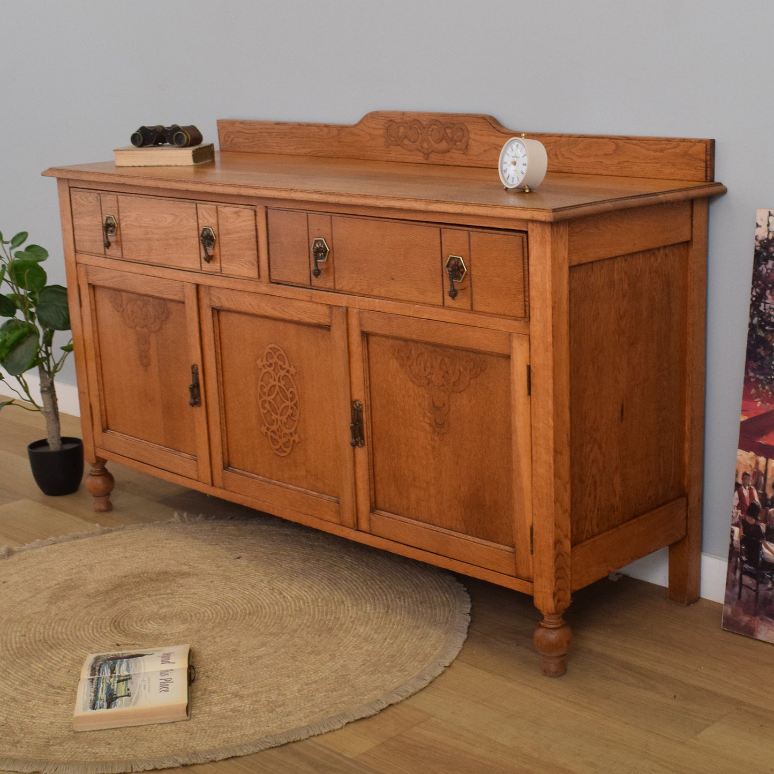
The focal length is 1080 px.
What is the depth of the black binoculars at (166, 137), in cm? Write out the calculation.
Edges: (130, 136), (202, 136)
Physical size: about 20.2 cm
Size in the image = 202 - 130 = 72 px
Depth = focal length * physical size / size in the image = 1080 * 20.2 / 72 = 303.0 cm
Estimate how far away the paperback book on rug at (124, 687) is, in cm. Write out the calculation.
Edges: (77, 694), (188, 682)
Physical size: about 21.9 cm
Size in the image = sqrt((188 - 77)^2 + (694 - 682)^2) = 112 px
Depth = focal length * physical size / size in the image = 1080 * 21.9 / 112 = 211.2 cm
